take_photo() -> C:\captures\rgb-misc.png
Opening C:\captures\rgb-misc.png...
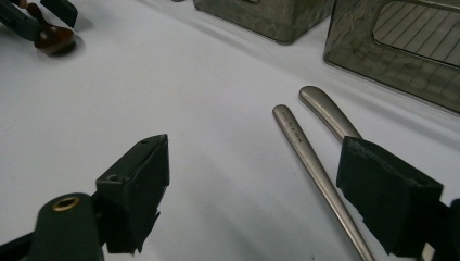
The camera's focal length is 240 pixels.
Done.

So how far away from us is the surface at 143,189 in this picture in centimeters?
Close to 7.0cm.
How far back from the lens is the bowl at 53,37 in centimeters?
I'd estimate 24.9cm.
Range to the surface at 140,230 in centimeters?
Roughly 6.8cm from the viewpoint.
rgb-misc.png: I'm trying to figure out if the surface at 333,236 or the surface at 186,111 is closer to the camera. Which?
The surface at 333,236 is in front.
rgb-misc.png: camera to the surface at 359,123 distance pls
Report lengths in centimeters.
The surface at 359,123 sits about 16.1cm away.
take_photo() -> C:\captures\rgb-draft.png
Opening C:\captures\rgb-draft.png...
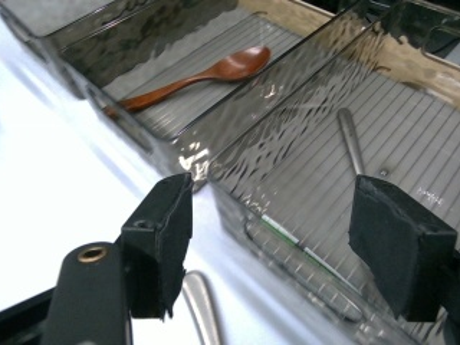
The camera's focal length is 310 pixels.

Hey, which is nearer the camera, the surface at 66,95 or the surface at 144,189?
The surface at 144,189 is nearer.
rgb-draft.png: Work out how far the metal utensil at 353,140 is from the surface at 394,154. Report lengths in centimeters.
They're about 3.8cm apart.
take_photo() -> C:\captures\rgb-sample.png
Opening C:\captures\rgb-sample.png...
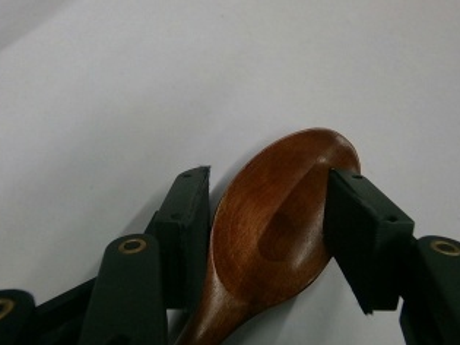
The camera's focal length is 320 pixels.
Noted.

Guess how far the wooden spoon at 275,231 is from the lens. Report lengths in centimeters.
Looks like 9.4cm.
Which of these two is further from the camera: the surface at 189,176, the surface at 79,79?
That would be the surface at 79,79.
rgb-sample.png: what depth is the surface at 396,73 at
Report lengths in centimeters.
Its depth is about 15.9cm.
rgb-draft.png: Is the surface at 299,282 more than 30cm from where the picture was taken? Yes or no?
no
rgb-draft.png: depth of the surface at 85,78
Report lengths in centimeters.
About 25.3cm from the camera.
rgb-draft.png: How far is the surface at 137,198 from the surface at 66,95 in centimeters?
Around 17.2cm, point to point.
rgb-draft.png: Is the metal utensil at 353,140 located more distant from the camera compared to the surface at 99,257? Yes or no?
yes
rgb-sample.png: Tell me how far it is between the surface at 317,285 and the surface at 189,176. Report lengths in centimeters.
I'd say 5.6cm.
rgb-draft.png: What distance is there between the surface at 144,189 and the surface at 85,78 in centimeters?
Close to 10.1cm.
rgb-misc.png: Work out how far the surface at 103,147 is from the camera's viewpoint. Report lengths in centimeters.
It's 17.3cm away.
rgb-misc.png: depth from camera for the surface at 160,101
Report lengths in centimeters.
That's 19.7cm.
